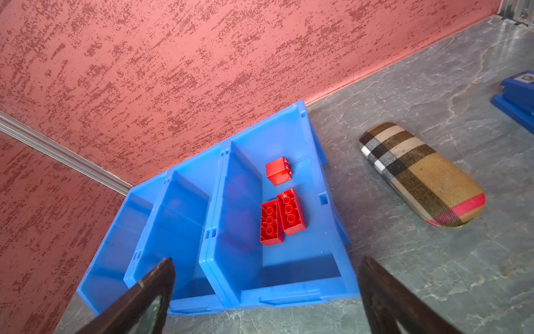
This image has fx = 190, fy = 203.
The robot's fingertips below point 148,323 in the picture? Nope.
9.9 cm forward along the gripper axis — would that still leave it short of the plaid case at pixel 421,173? Yep.
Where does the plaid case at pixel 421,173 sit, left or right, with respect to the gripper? Right.
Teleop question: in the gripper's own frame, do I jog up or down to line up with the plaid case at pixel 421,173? Down.
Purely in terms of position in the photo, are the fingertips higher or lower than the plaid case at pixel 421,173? Lower.
